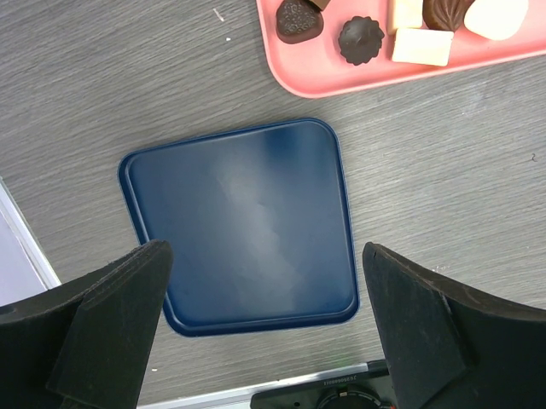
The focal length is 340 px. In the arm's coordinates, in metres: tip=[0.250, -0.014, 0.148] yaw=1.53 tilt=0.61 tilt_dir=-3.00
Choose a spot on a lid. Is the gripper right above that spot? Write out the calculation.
Lid: pixel (247, 213)
Going straight down, the gripper lands at: (287, 183)
Offset right in the picture ≈ -0.034 m
Offset up in the picture ≈ -0.027 m
Picture right, in the arm's axes = (cos(yaw), sin(yaw)) = (cos(1.53), sin(1.53)) = (0.041, 0.999)
Picture up, in the arm's axes = (-sin(yaw), cos(yaw)) = (-0.999, 0.041)
Move = offset right × picture right + offset up × picture up = -0.034 × (0.041, 0.999) + (-0.027) × (-0.999, 0.041) = (0.026, -0.035) m
Goal = tip + move = (0.250, -0.014) + (0.026, -0.035) = (0.276, -0.049) m
Length of the move = √(0.026² + (-0.035)²) = 0.044 m
Lined up (within 0.02 m)? 0.044 ≥ 0.02, so no
